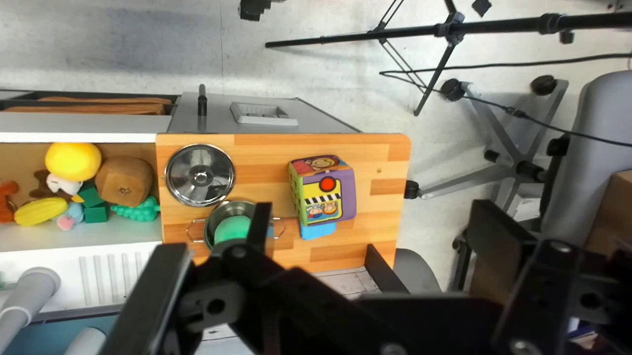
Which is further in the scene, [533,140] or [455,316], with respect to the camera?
[533,140]

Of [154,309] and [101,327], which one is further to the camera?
[101,327]

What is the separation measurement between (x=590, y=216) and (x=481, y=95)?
616 mm

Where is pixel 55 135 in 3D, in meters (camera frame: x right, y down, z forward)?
(-0.338, -0.055, 0.472)

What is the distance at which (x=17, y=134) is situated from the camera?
17.91 inches

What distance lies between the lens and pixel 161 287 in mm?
95

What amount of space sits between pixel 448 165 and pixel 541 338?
1.328 metres

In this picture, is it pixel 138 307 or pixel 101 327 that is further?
pixel 101 327

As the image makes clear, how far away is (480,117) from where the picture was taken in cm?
124.5

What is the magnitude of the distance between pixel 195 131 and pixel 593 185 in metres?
0.779

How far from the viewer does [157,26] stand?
930 mm

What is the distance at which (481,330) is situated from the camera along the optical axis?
0.083 m

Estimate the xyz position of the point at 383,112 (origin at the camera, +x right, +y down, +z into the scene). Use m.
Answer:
(0.224, -0.214, 1.182)

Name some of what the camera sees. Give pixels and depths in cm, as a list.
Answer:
- chair leg (463, 183): 129.9 cm

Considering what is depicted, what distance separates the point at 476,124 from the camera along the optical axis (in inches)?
50.79

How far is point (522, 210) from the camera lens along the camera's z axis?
1.345 m

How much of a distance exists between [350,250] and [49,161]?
47.8cm

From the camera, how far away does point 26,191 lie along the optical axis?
1.799 feet
